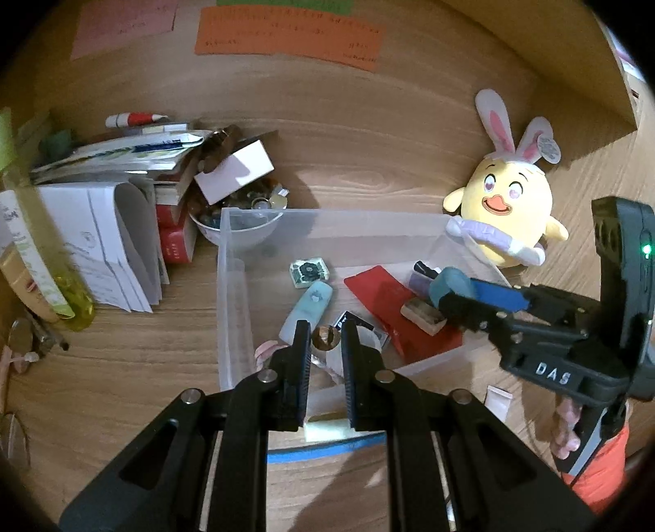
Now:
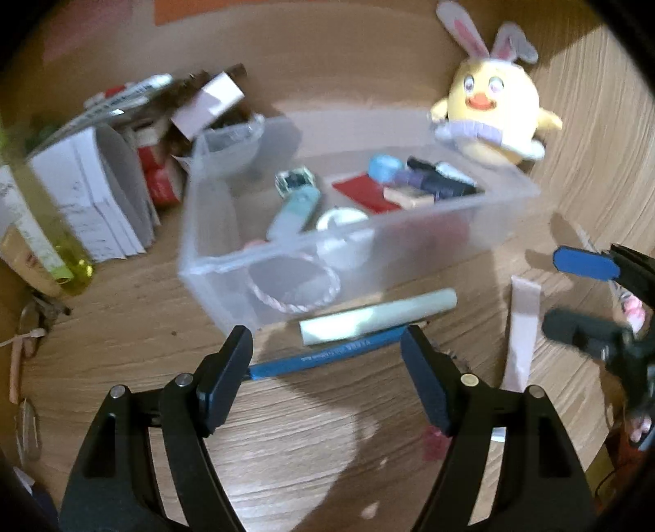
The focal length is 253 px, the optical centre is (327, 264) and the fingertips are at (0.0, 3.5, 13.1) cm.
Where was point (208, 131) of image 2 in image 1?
[233, 208]
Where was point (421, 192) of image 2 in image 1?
[438, 316]
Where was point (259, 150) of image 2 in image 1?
[276, 227]
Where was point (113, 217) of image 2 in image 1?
[124, 277]
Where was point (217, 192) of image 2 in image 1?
[234, 271]
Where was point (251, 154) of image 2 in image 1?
[269, 230]
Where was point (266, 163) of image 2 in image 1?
[281, 239]
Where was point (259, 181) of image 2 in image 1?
[273, 258]
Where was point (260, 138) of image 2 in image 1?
[279, 217]
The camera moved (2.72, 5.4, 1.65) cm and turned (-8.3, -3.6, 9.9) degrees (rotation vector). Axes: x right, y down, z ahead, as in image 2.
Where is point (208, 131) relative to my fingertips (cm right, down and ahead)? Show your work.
In image 1: (233, 208)
Lens distortion: too large to triangulate
Depth ≈ 18.1 cm
Right of the camera ≈ -10.4 cm
Down from the camera ≈ -11.6 cm
Offset = (right, down, depth) − fingertips = (-10.4, -11.6, 18.1) − (0.0, 3.5, 13.1) = (-10.4, -15.1, 5.0) cm
Is that point where the fingertips would close? no
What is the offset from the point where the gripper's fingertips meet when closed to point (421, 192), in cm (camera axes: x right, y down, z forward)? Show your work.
In image 1: (438, 316)
Lens distortion: too large to triangulate
Depth ≈ 19.5 cm
Right of the camera ≈ 7.9 cm
Down from the camera ≈ -6.0 cm
Offset = (right, down, depth) − fingertips = (7.9, -6.0, 19.5) − (0.0, 3.5, 13.1) = (7.9, -9.5, 6.4) cm
Is that point where the fingertips would close? no
